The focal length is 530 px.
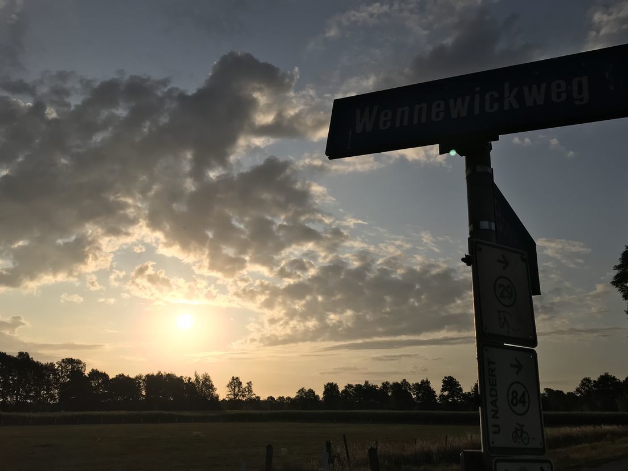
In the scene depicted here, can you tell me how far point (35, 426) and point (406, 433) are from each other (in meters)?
52.9

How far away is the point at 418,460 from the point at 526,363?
2603cm

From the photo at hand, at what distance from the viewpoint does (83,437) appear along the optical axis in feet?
183

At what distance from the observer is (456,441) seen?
3219 centimetres

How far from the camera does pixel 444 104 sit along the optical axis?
3391mm

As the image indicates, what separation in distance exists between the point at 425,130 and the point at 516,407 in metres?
1.77

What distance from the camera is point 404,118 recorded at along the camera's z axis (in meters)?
3.51

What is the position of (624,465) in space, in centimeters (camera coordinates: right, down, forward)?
(1205, 890, 2035)

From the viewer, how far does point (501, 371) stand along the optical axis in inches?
94.5

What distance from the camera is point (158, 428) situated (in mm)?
72966

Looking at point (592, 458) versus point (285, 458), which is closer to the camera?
point (592, 458)

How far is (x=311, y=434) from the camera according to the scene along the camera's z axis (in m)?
62.8

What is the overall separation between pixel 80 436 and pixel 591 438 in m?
49.8

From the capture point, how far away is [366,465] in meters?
23.1

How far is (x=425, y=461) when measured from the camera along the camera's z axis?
85.5 feet

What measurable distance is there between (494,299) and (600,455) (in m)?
26.8

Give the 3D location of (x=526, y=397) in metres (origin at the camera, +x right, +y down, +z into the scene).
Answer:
(0.98, 0.75, 2.43)

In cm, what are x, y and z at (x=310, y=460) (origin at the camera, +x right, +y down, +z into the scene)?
(-19, 1381, 3239)

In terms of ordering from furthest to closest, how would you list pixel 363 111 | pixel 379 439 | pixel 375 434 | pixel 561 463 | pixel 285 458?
pixel 375 434
pixel 379 439
pixel 285 458
pixel 561 463
pixel 363 111

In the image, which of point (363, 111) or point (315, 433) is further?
point (315, 433)

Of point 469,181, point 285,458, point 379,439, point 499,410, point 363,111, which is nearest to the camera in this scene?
point 499,410

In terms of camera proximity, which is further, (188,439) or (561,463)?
(188,439)

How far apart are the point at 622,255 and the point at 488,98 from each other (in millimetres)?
31637
